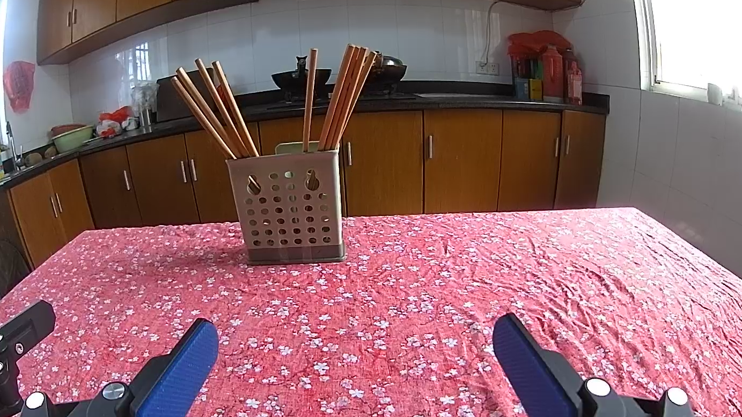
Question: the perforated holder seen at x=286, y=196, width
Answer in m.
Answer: approximately 0.127 meters

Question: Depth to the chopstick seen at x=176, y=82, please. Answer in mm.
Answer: approximately 265 millimeters

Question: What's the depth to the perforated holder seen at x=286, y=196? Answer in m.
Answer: approximately 0.381 meters

